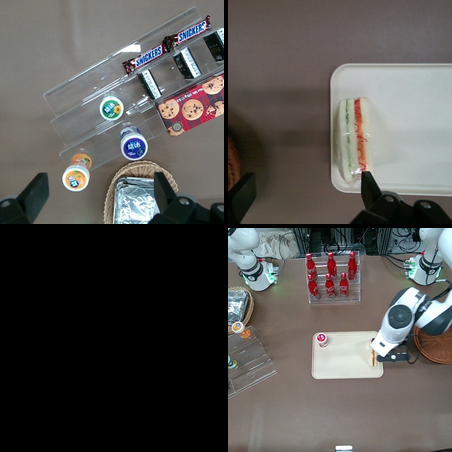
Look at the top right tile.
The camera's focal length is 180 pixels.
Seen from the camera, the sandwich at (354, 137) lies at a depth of three hundred one millimetres.
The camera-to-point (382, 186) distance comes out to three hundred ninety-one millimetres.
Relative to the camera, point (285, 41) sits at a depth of three hundred twenty-eight millimetres.
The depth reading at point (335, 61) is three hundred thirty-four millimetres.
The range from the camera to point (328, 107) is three hundred fifty-six millimetres.
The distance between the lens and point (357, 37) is three hundred twenty-three millimetres.
